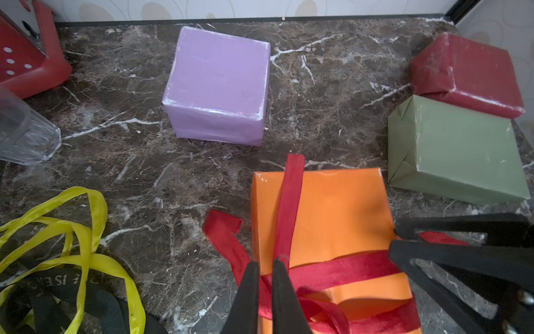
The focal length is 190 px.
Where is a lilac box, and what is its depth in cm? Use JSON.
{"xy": [217, 84], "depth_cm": 25.1}
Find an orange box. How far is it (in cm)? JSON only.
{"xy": [343, 224], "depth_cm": 17.9}
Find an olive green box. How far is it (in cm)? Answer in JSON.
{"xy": [453, 154], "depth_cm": 27.7}
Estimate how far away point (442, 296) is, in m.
0.125
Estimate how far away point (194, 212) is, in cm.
27.2
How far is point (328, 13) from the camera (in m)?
0.459
